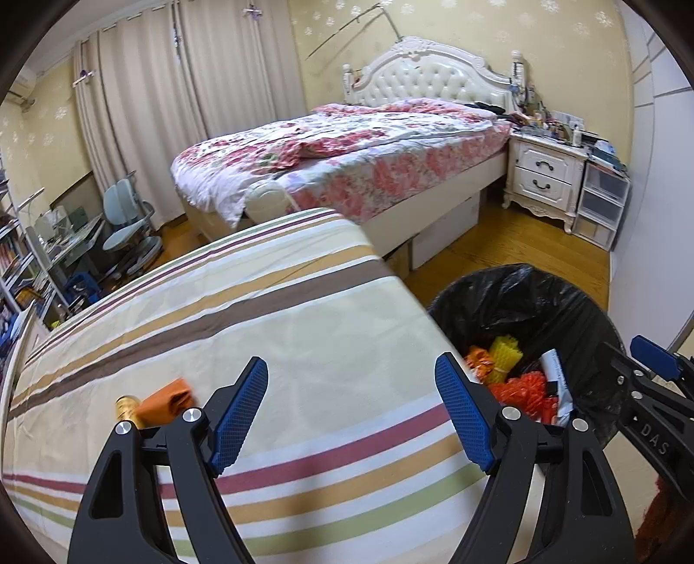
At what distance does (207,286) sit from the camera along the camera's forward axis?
26.1cm

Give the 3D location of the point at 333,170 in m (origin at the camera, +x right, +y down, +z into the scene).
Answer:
(-0.043, -0.308, 0.625)

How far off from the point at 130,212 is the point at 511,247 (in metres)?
2.84

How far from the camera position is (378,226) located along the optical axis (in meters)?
0.83

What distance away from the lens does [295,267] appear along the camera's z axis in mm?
262

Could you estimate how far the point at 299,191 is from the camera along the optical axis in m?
0.58

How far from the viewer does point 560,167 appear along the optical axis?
3.558 ft

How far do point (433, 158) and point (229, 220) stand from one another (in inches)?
29.16

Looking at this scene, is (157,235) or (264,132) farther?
(157,235)

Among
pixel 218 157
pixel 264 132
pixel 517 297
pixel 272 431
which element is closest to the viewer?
pixel 272 431

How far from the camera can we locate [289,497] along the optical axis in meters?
0.11

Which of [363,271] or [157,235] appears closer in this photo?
[363,271]

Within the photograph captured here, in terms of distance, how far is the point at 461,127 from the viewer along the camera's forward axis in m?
0.98

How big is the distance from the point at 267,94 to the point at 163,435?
10.600 ft

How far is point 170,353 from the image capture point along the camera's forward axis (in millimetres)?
195

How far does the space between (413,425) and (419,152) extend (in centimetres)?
88.2

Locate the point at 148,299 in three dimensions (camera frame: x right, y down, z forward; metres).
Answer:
(-0.257, 0.009, 0.268)

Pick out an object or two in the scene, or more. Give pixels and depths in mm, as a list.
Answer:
- striped table (304,312): 212 mm
- orange wrapper (166,401): 133 mm
